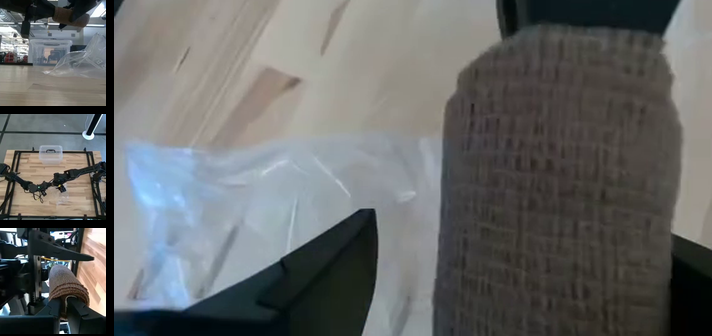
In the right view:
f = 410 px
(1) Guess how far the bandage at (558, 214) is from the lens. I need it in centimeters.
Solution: It's 5.5 cm away.
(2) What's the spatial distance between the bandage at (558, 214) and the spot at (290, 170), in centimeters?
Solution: I'd say 22.5 cm.
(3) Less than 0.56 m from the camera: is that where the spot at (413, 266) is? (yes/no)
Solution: Yes.
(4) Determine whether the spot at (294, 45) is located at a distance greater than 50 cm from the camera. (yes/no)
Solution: No.
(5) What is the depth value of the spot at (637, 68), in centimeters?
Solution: I'd estimate 5.9 cm.
